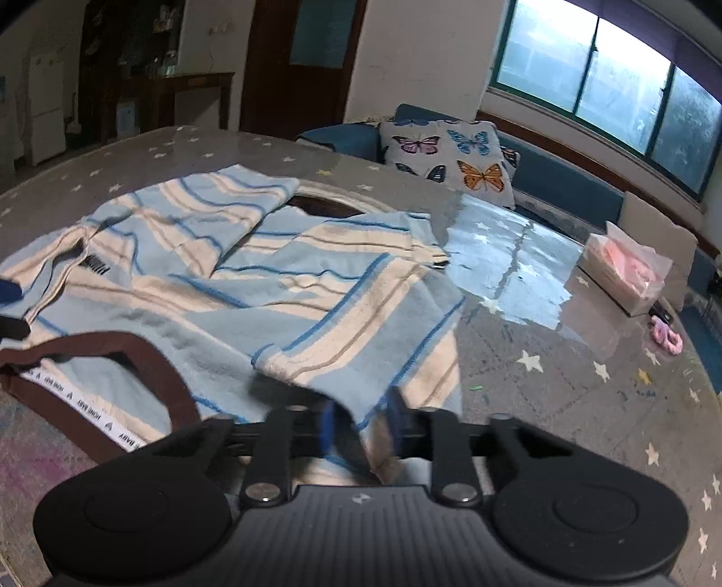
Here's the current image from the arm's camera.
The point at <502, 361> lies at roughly 23.5 cm from the camera.
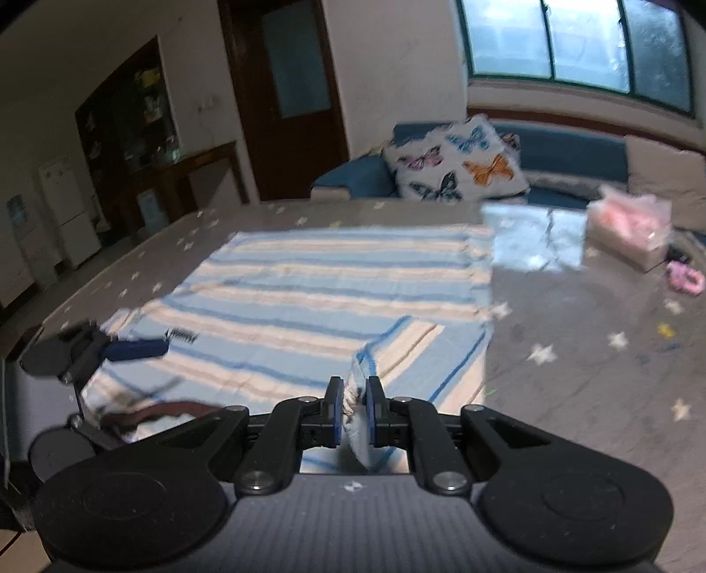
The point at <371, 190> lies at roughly 147.1 cm from the camera.
